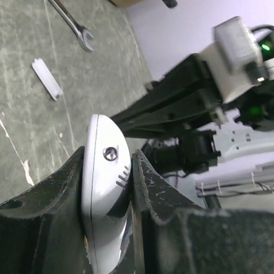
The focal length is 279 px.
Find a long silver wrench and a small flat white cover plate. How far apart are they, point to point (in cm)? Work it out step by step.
Long silver wrench: at (58, 6), depth ≈ 46.8 cm
Small flat white cover plate: at (46, 79), depth ≈ 38.9 cm
Difference across the image ≈ 13.4 cm
Depth difference = 46.8 − 38.9 = 7.9 cm
Straight-line distance = √(difference across the image² + depth difference²) = √(13.4² + 7.9²) = 15.6 cm
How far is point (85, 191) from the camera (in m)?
0.101
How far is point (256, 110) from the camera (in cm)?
35.9
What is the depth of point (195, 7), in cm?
76.5
